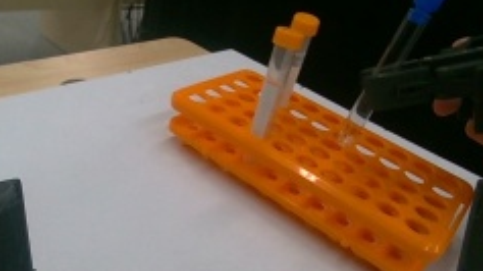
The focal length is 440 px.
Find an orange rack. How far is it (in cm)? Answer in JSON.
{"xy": [337, 182], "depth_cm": 33.5}
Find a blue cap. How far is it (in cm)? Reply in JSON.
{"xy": [426, 1], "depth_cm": 28.7}
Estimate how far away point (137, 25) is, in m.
1.855
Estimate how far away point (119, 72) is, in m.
0.555
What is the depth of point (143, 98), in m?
0.469
